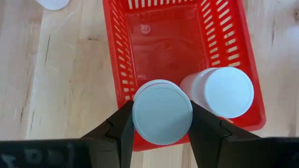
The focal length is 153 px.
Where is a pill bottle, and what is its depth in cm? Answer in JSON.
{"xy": [162, 112], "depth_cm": 8.6}
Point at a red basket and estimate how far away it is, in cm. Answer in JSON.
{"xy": [118, 55], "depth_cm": 13.0}
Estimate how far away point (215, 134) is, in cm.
6.7
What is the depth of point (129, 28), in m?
0.18
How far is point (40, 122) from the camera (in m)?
0.17
